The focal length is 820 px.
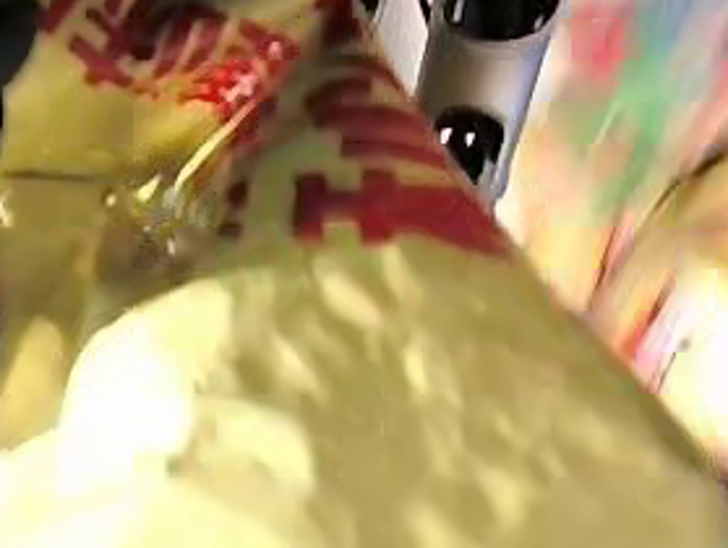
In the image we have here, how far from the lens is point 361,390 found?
0.072m

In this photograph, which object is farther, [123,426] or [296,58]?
[296,58]

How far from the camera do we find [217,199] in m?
0.098

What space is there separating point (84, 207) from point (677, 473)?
0.237 feet

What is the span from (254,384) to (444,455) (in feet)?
0.055

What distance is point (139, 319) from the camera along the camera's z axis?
0.078 meters

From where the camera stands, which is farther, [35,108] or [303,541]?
[35,108]

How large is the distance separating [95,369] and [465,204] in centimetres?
4.4

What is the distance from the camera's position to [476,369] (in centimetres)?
7.7

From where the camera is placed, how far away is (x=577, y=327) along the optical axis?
3.52 inches

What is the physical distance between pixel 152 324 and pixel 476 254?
0.109 ft

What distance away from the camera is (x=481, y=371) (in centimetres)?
7.7

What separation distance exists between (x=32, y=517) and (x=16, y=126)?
5.7 centimetres

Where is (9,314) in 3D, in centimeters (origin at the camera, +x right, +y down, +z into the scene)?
(-4.3, 0.4, 9.5)

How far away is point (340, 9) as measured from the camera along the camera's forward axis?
0.117m

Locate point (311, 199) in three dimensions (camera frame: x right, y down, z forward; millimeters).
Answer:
(-6, -8, 91)

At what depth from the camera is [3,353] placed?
0.092 metres

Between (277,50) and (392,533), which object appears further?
(277,50)

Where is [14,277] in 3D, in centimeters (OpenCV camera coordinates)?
(-4.3, 0.0, 9.7)

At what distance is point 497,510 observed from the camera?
69 mm
